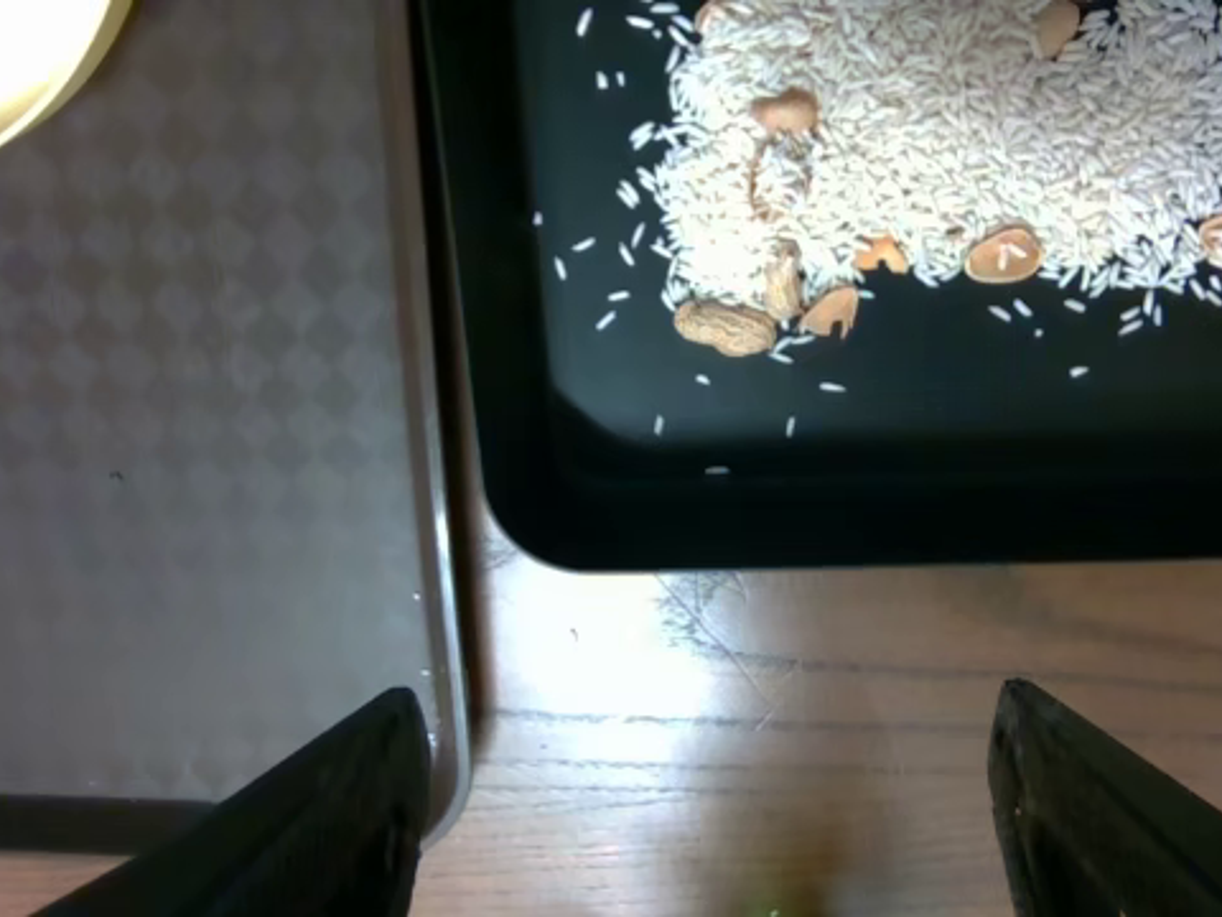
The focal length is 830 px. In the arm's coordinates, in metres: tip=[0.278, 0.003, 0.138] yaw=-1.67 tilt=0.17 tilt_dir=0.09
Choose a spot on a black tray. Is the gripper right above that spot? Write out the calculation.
Black tray: at (1200, 454)
Going straight down, the gripper lands at: (712, 440)
Gap right in the image ≈ 0.139 m
Gap up in the image ≈ -0.002 m
Image right, in the arm's axes = (cos(yaw), sin(yaw)) = (cos(-1.67), sin(-1.67)) = (-0.099, -0.995)
Image up, in the arm's axes = (-sin(yaw), cos(yaw)) = (0.995, -0.099)
Move = gap right × image right + gap up × image up = 0.139 × (-0.099, -0.995) + (-0.002) × (0.995, -0.099) = (-0.016, -0.138) m
Goal = tip + move = (0.278, 0.003) + (-0.016, -0.138) = (0.262, -0.135) m
Length of the move = √((-0.016)² + (-0.138)²) = 0.139 m
Lined up (within 0.02 m)? 0.139 ≥ 0.02, so no
